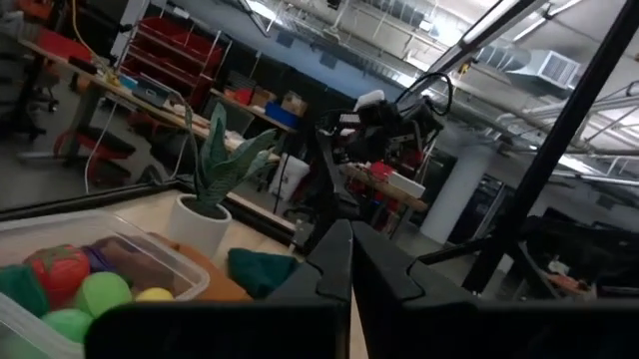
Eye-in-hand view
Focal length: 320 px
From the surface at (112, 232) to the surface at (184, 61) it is 17 feet.
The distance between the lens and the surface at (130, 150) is 10 feet.
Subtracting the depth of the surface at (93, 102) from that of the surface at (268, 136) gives -8 feet.
